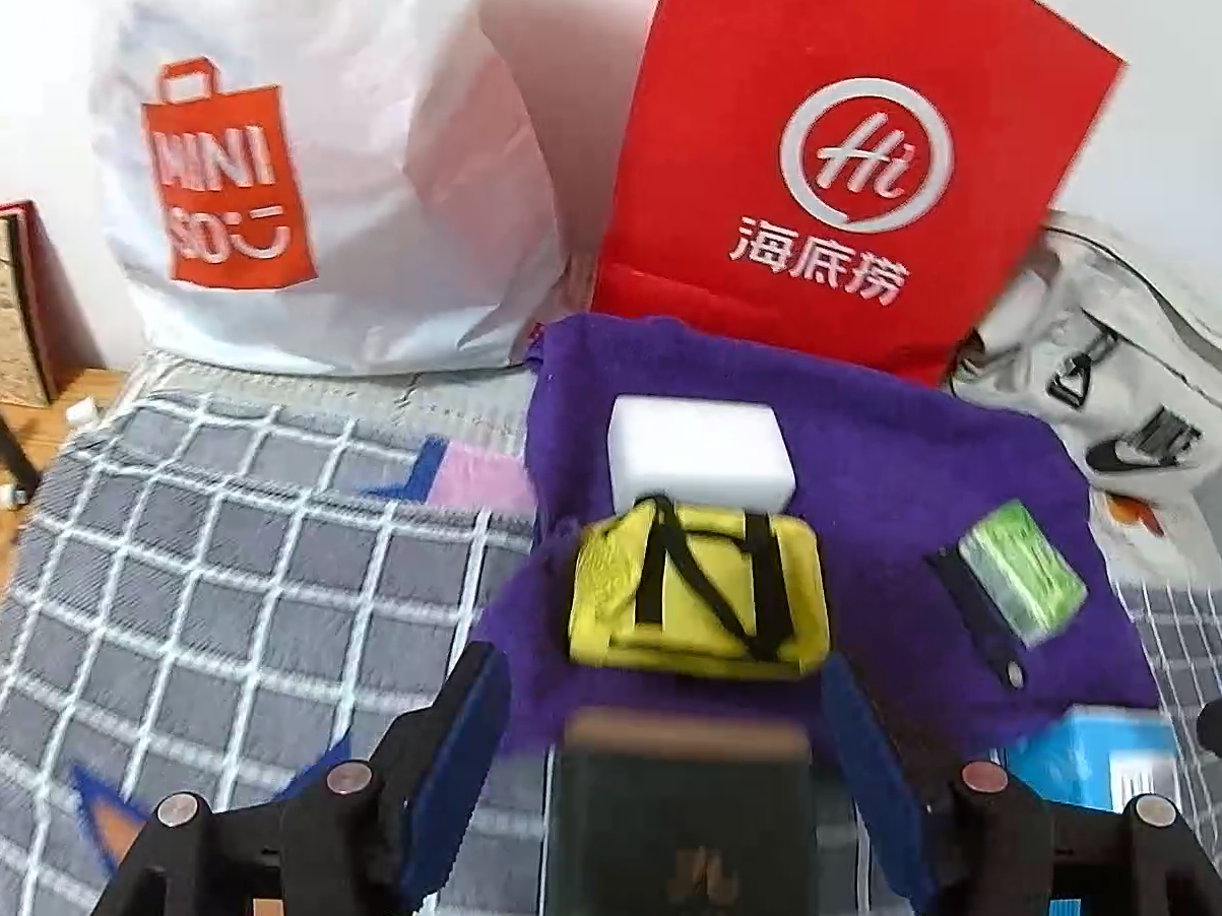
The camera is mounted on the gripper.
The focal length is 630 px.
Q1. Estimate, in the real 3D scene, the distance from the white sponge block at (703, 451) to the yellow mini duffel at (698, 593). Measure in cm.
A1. 6.7 centimetres

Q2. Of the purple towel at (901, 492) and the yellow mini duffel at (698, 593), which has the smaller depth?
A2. the yellow mini duffel

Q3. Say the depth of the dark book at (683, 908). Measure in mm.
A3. 143 millimetres

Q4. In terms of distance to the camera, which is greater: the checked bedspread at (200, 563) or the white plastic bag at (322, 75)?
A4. the checked bedspread

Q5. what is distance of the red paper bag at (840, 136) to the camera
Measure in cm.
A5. 24.9 centimetres

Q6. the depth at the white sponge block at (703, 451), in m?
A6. 0.277 metres

